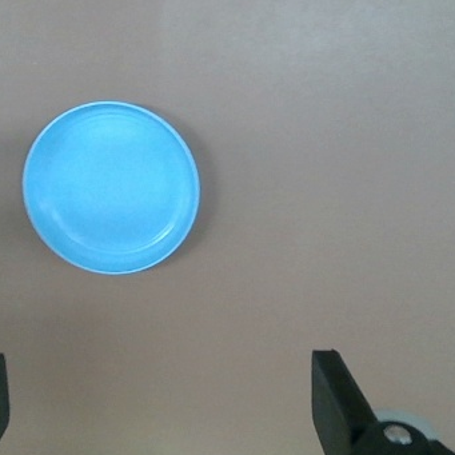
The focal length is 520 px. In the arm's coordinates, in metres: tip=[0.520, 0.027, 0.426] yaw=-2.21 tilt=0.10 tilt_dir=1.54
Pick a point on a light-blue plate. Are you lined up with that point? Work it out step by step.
Light-blue plate: pixel (108, 178)
Spot straight below the gripper: (211, 160)
Offset right in the image: about -0.119 m
Offset up in the image: about -0.020 m
Image right, in the arm's axes = (cos(yaw), sin(yaw)) = (cos(-2.21), sin(-2.21)) = (-0.597, -0.803)
Image up, in the arm's axes = (-sin(yaw), cos(yaw)) = (0.803, -0.597)
Move = offset right * image right + offset up * image up = -0.119 * (-0.597, -0.803) + (-0.020) * (0.803, -0.597) = (0.055, 0.107) m
Goal = tip + move = (0.520, 0.027) + (0.055, 0.107) = (0.575, 0.134) m
Distance to move = sqrt(0.055^2 + 0.107^2) = 0.120 m
Lined up (within 0.02 m)? 0.120 >= 0.02, so no
